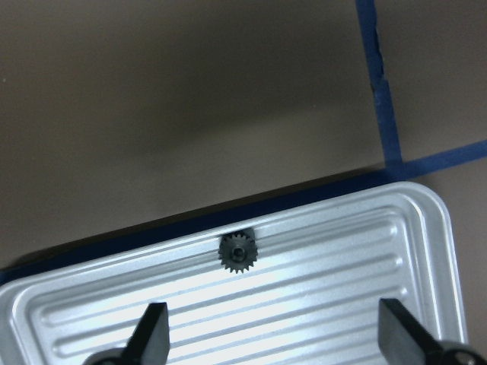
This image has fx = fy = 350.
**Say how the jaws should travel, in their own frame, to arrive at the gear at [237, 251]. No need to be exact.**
left by 2 cm, up by 2 cm, forward by 3 cm

